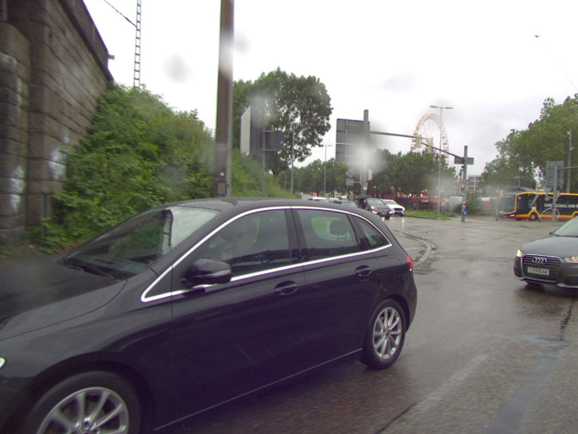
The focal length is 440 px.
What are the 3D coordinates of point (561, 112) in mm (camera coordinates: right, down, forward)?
(38142, -14036, 60669)

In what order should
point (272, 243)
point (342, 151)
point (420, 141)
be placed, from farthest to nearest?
point (420, 141) → point (342, 151) → point (272, 243)

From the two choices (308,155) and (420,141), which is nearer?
(420,141)

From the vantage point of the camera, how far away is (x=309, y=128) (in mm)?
43759

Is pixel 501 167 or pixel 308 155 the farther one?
pixel 501 167

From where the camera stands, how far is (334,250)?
13.9ft

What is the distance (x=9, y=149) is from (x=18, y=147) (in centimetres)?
41

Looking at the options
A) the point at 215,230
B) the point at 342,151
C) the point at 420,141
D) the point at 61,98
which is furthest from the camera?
the point at 420,141

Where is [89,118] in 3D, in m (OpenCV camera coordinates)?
(-6.91, -3.28, 15.20)

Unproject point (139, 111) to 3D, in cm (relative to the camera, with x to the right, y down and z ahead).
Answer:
(-587, -398, 1726)

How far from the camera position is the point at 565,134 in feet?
195

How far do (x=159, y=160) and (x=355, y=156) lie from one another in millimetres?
13494

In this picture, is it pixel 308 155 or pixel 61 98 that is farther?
pixel 308 155

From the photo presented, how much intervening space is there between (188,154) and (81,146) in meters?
3.39

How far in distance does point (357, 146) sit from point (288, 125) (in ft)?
53.9

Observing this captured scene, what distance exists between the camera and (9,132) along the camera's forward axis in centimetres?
918

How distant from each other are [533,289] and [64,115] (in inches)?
471

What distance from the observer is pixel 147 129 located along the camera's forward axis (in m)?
16.1

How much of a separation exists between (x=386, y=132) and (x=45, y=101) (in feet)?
64.7

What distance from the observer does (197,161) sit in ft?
50.2

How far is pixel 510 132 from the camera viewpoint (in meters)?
63.8

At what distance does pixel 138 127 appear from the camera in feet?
52.3

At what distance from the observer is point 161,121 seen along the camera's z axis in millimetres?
15030
